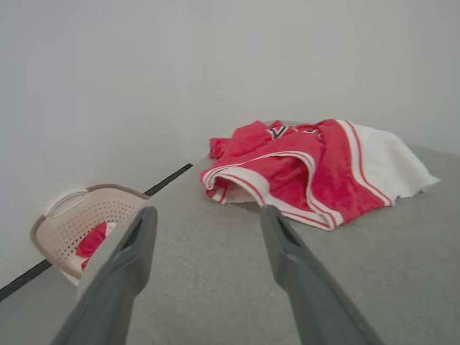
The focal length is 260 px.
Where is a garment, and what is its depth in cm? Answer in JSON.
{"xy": [329, 169], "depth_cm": 30.9}
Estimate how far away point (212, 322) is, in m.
0.215
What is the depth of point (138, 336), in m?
0.218
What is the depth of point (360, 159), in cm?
31.9
